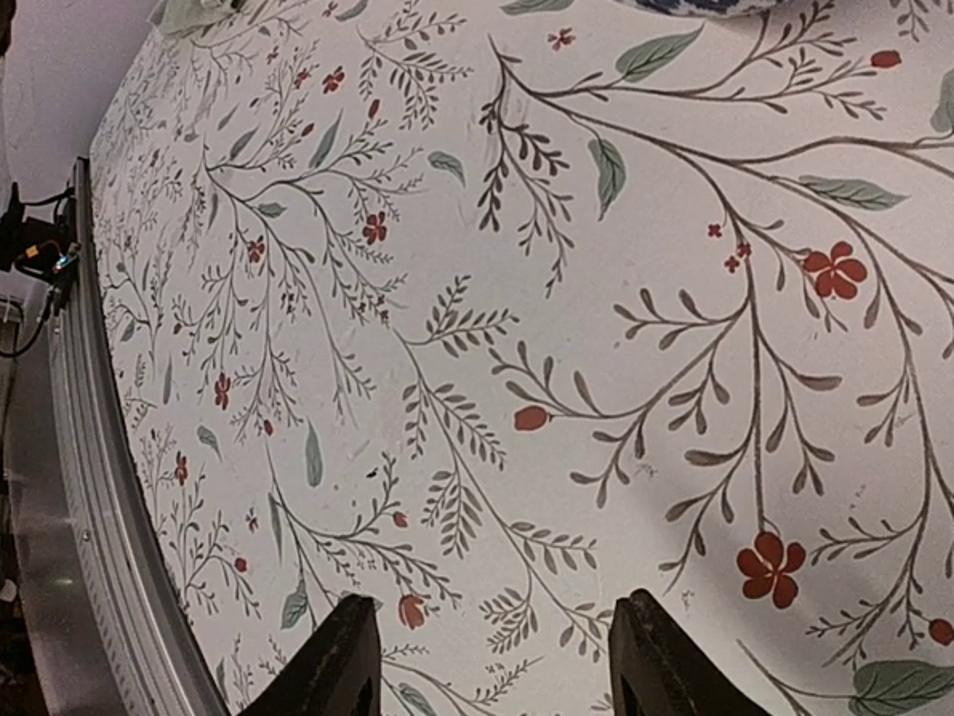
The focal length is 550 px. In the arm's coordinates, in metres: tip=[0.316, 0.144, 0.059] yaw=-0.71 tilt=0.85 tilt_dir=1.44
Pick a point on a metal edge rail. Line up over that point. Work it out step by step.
Metal edge rail: pixel (167, 686)
Spot straight below the gripper: (599, 568)
Error right in the picture ≈ -0.285 m
Error up in the picture ≈ -0.122 m
Picture right, in the arm's axes = (cos(yaw), sin(yaw)) = (cos(-0.71), sin(-0.71)) = (0.758, -0.652)
Picture up, in the arm's axes = (-sin(yaw), cos(yaw)) = (0.652, 0.758)
Move = error right × picture right + error up × picture up = -0.285 × (0.758, -0.652) + (-0.122) × (0.652, 0.758) = (-0.296, 0.093) m
New position = tip + move = (0.316, 0.144) + (-0.296, 0.093) = (0.020, 0.237) m
Length of the move = √((-0.296)² + 0.093²) = 0.310 m
Already lined up (within 0.02 m)? 0.310 ≥ 0.02, so no
